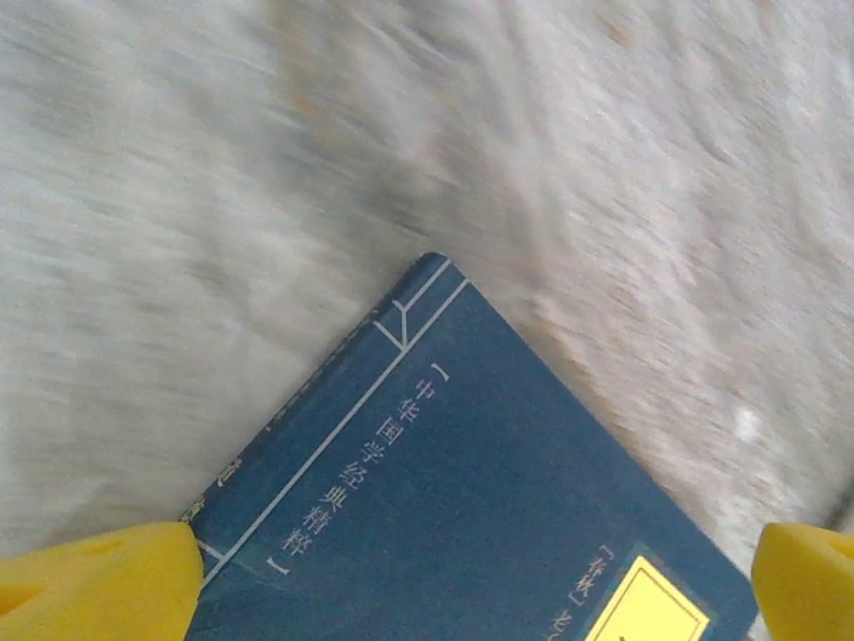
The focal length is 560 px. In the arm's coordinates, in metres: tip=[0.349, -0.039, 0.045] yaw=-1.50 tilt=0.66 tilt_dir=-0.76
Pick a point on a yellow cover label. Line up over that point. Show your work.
Yellow cover label: at (647, 633)
Going straight down, the gripper lands at: (420, 519)
Offset right in the image ~ 0.058 m
Offset up in the image ~ -0.035 m
Image right, in the arm's axes = (cos(yaw), sin(yaw)) = (cos(-1.50), sin(-1.50)) = (0.071, -0.997)
Image up, in the arm's axes = (-sin(yaw), cos(yaw)) = (0.997, 0.071)
Move = offset right * image right + offset up * image up = 0.058 * (0.071, -0.997) + (-0.035) * (0.997, 0.071) = (-0.031, -0.060) m
New position = tip + move = (0.349, -0.039) + (-0.031, -0.060) = (0.318, -0.099) m
Distance to move = sqrt((-0.031)**2 + (-0.060)**2) = 0.068 m
Lined up before moving (within 0.02 m)? 0.068 >= 0.02, so no
